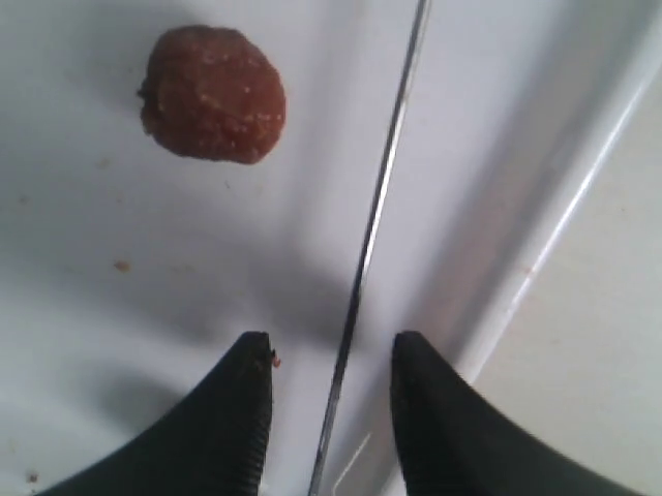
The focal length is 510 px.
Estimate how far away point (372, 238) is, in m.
0.123
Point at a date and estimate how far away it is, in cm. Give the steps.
Position in the image: (214, 93)
Edges: (205, 159), (221, 28)
Size in the image = √((221 - 205)² + (159 - 28)²) = 132 px
Physical size ≈ 2.3 cm
Depth = focal length × physical size / size in the image = 510 × 2.3 / 132 = 8.9 cm
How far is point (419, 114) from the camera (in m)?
0.113
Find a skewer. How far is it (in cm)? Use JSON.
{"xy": [377, 196], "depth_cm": 12.0}
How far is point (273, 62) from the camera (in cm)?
11.1
